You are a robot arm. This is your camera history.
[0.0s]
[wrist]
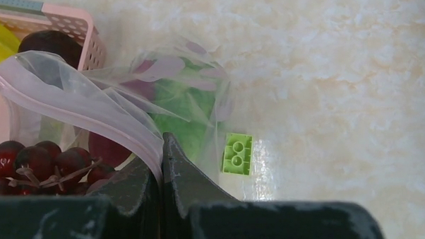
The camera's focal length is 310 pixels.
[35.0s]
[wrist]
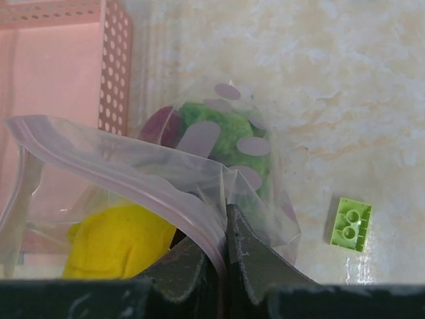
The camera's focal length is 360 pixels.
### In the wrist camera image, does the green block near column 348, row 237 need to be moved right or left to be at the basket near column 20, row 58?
Left.

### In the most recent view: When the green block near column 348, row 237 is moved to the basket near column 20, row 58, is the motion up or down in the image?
Up.

